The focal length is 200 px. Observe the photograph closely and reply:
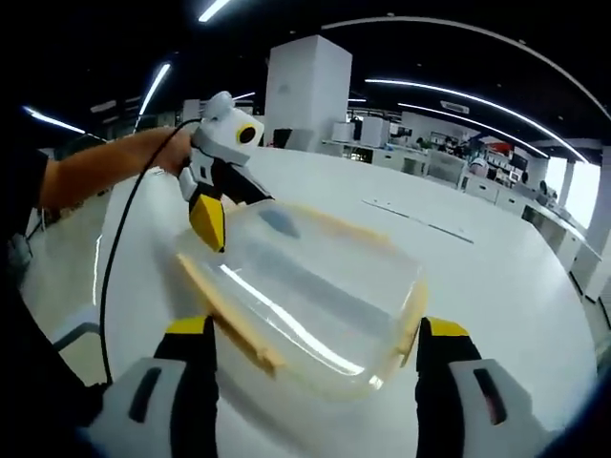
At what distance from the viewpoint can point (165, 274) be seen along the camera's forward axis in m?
0.215

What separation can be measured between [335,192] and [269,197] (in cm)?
32.4

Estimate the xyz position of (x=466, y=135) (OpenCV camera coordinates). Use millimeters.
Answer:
(4520, -2968, 4290)

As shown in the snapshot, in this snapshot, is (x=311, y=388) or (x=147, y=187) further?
(x=147, y=187)

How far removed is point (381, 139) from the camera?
7.506 ft

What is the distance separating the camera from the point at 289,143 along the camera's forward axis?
75.64 inches

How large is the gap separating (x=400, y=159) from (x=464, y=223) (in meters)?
2.023

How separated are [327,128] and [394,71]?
8.116 feet

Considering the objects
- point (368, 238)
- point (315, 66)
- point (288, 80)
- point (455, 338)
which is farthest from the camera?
point (288, 80)

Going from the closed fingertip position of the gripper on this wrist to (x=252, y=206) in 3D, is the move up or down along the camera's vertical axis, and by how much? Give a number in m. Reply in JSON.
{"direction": "up", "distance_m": 0.087}

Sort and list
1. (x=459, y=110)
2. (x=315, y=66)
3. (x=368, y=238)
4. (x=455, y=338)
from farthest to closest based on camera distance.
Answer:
(x=459, y=110)
(x=315, y=66)
(x=368, y=238)
(x=455, y=338)

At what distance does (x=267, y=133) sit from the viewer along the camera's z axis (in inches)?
129.27

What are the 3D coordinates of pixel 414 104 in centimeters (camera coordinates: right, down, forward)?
(295.4, -387.7, 462.8)

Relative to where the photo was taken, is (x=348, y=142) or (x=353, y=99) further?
(x=353, y=99)

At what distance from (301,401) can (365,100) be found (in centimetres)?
685.9

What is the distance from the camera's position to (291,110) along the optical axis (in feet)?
9.249

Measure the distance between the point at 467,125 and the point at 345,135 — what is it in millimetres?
4760

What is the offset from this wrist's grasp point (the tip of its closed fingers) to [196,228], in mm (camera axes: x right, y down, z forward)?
(-121, -60, 33)

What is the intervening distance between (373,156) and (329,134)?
117.6cm

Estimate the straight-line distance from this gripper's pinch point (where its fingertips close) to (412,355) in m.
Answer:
0.104

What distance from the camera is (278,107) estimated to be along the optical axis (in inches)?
116.01

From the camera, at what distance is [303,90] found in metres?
2.562

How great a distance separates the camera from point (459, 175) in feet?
5.421

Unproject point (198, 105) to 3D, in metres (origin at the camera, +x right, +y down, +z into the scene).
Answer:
(-3.725, -4.025, 4.576)

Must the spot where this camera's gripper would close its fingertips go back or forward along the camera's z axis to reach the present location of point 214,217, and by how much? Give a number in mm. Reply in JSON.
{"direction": "forward", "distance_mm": 29}

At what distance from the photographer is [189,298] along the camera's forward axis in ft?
0.626

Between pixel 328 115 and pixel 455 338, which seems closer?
pixel 455 338
